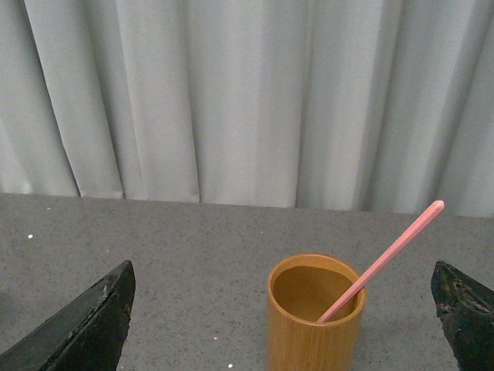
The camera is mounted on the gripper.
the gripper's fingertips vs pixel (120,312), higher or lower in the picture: higher
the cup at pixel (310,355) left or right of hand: right
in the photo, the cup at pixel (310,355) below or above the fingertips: below
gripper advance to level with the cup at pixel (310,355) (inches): 4
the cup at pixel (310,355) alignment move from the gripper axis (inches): right: 2 and down: 8
